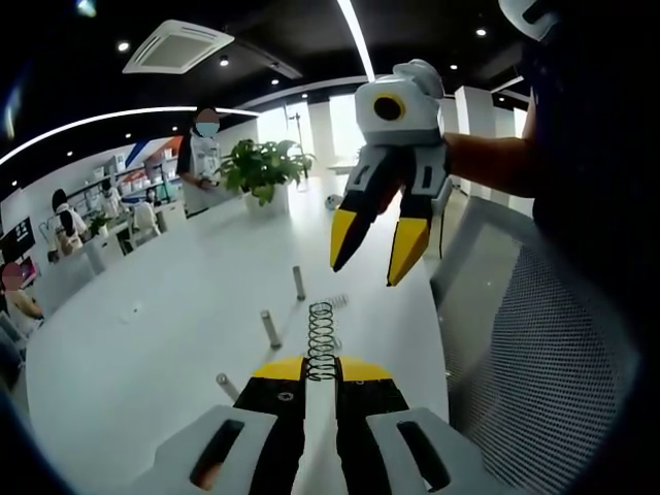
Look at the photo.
How far is it from the potted plant seen at (263,170) over to the spot at (147,172) in centimeters?
396.8 centimeters
Is the distance from the camera to the spot at (147,172) greater than the distance to the potted plant seen at (263,170)? (Y/N)
Y
Say how far the spot at (160,383) is from the spot at (162,179). (in centimeters)
452.6 centimeters
How far off is the spot at (162,179) from whoever took this picture in centimeters?
320.1 centimeters
What's the distance to the spot at (256,345) from the camera position in centimeters?
27.0 centimeters
What's the distance from my viewpoint to the spot at (160,383) in centimeters?
19.7 centimeters
